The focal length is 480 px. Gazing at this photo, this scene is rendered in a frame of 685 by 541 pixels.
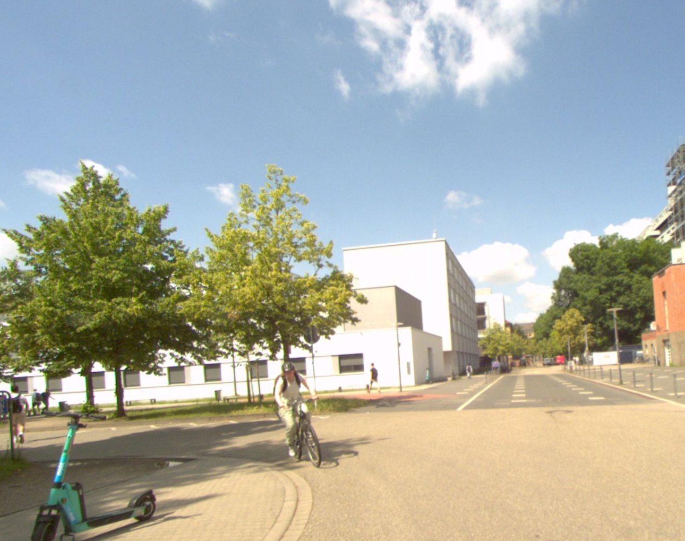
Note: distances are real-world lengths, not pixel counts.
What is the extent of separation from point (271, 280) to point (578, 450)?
11.8 m

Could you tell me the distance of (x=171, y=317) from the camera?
2050cm

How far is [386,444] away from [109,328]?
13.1 m

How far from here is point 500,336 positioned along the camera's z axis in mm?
51765

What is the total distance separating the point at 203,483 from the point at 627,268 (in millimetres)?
70154

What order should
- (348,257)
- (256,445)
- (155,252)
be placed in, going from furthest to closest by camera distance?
(348,257)
(155,252)
(256,445)

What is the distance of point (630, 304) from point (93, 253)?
6440 cm

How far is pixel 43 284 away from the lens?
2273 centimetres

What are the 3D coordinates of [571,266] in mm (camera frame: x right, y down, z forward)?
(36739, -1408, 73323)

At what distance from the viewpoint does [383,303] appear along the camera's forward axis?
3986 cm

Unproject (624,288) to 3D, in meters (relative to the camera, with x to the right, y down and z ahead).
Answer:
(40.33, 1.65, 63.05)

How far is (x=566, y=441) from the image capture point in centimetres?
795

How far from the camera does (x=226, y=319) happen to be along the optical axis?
57.9 ft

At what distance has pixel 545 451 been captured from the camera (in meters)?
7.34

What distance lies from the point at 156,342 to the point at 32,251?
4712mm

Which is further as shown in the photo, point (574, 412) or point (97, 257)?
point (97, 257)

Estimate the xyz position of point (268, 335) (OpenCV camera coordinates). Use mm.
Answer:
(-2521, 2472, 19077)

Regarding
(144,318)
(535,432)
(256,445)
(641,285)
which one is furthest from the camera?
(641,285)

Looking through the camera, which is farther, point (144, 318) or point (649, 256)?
point (649, 256)

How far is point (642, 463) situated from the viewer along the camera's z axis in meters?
5.89

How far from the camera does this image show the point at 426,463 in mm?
7481

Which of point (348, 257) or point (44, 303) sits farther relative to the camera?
point (348, 257)

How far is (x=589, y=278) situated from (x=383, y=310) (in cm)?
4451
